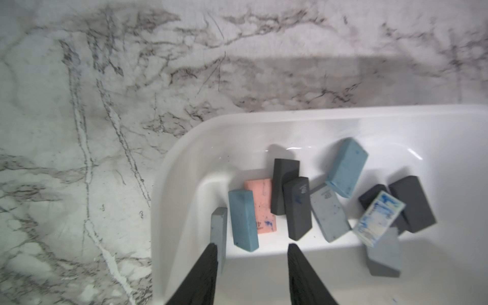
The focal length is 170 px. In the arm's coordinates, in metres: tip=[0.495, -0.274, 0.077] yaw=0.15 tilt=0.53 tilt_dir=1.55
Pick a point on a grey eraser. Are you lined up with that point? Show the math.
Grey eraser: at (218, 230)
Going straight down, the gripper lands at: (245, 227)
Gap right in the picture ≈ -0.021 m
Gap up in the picture ≈ -0.004 m
Picture right, in the arm's axes = (cos(yaw), sin(yaw)) = (cos(0.15), sin(0.15)) = (0.989, 0.149)
Picture up, in the arm's axes = (-sin(yaw), cos(yaw)) = (-0.149, 0.989)
Move = gap right × picture right + gap up × picture up = -0.021 × (0.989, 0.149) + (-0.004) × (-0.149, 0.989) = (-0.020, -0.007) m
Goal = tip + move = (0.495, -0.274) + (-0.020, -0.007) = (0.475, -0.281) m
Distance to move = √((-0.020)² + (-0.007)²) = 0.021 m
Lined up (within 0.02 m)? 0.021 ≥ 0.02, so no
